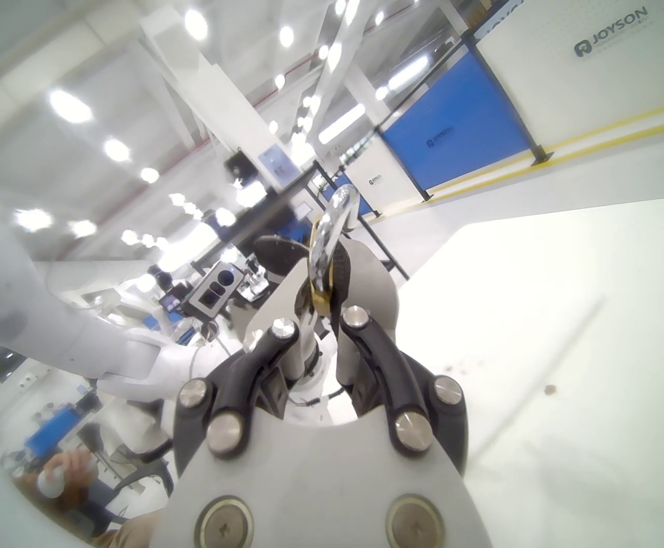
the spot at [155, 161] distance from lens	4.61 m
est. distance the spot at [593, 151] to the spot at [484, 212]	0.76 m
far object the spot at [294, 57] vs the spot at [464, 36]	The spot at [294, 57]
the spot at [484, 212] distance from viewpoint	2.04 m
